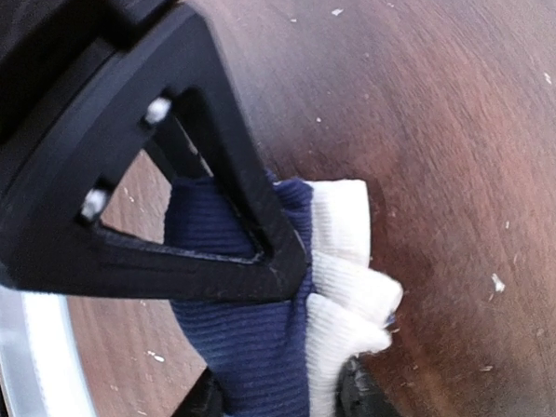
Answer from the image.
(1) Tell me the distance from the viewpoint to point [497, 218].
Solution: approx. 0.080 m
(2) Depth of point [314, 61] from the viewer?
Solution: approx. 0.120 m
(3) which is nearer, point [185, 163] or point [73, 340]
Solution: point [185, 163]
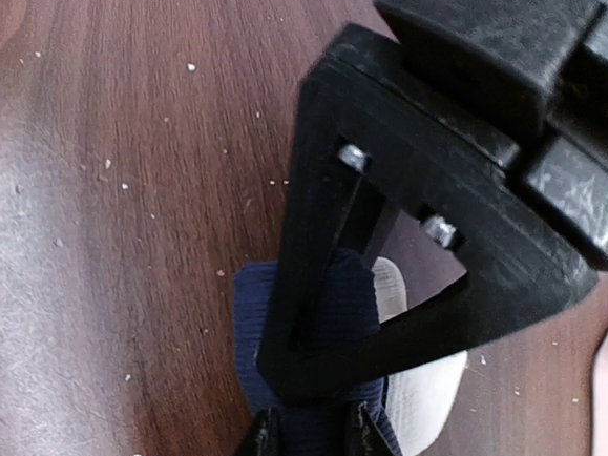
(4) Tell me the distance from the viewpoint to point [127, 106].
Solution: approx. 0.110 m
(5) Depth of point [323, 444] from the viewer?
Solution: approx. 0.081 m
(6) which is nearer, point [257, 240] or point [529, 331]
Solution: point [257, 240]
